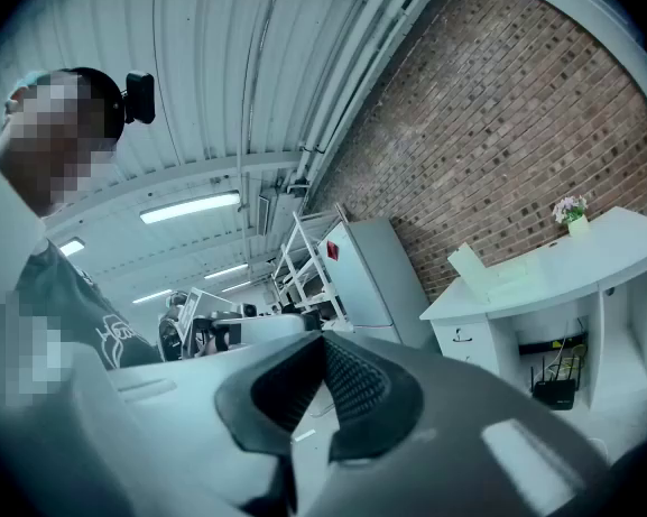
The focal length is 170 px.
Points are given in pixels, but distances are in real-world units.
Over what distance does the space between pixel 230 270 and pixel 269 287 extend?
43.14 inches

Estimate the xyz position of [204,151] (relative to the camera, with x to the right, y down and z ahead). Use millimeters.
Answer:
(-1346, -1186, 1462)

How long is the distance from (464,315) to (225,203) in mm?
2370

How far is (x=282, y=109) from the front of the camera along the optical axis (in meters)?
1.410

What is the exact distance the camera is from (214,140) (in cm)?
140.7

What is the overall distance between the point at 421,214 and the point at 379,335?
1056 mm

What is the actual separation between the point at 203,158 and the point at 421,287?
269.0cm

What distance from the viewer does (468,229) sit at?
98.6 cm

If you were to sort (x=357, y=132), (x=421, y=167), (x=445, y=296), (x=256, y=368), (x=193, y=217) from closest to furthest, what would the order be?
1. (x=256, y=368)
2. (x=445, y=296)
3. (x=421, y=167)
4. (x=357, y=132)
5. (x=193, y=217)

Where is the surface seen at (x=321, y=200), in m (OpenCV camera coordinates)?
(-0.035, -0.913, 2.551)

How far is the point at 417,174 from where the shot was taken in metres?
1.180

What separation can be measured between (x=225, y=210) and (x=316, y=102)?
2229mm

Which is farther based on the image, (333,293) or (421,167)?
(333,293)

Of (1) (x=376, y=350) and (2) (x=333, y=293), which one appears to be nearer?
(1) (x=376, y=350)

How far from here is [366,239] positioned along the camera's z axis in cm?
131.6

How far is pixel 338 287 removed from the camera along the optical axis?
1.591 m

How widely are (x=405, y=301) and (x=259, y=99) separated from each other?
90.63 inches

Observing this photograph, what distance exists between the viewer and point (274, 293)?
13.578 ft

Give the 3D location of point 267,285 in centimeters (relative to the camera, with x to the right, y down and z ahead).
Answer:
(-146.6, 71.5, 430.2)

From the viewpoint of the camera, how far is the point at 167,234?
241.8 centimetres

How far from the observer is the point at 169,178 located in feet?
4.371

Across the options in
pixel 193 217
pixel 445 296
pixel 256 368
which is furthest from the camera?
pixel 193 217

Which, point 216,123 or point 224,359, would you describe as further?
point 216,123
